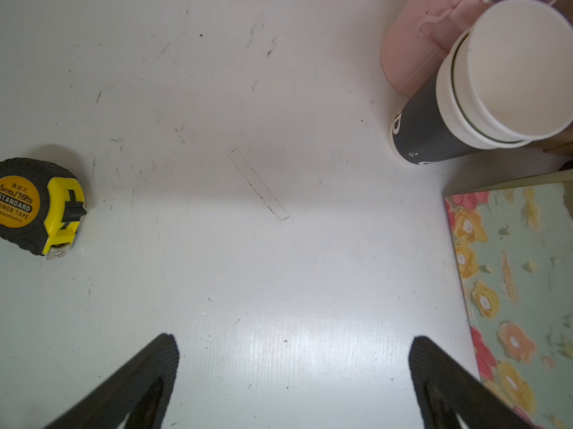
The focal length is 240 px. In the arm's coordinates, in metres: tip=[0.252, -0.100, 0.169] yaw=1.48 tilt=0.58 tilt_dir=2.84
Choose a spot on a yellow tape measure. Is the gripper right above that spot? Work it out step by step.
Yellow tape measure: at (29, 206)
Where the gripper would land: (271, 281)
Gap right in the image ≈ -0.205 m
Gap up in the image ≈ 0.070 m
Image right, in the arm's axes = (cos(yaw), sin(yaw)) = (cos(1.48), sin(1.48)) = (0.091, 0.996)
Image up, in the arm's axes = (-sin(yaw), cos(yaw)) = (-0.996, 0.091)
Move = gap right × image right + gap up × image up = -0.205 × (0.091, 0.996) + 0.070 × (-0.996, 0.091) = (-0.088, -0.198) m
Goal = tip + move = (0.252, -0.100) + (-0.088, -0.198) = (0.164, -0.298) m
Length of the move = √((-0.088)² + (-0.198)²) = 0.217 m
Lined up (within 0.02 m)? 0.217 ≥ 0.02, so no
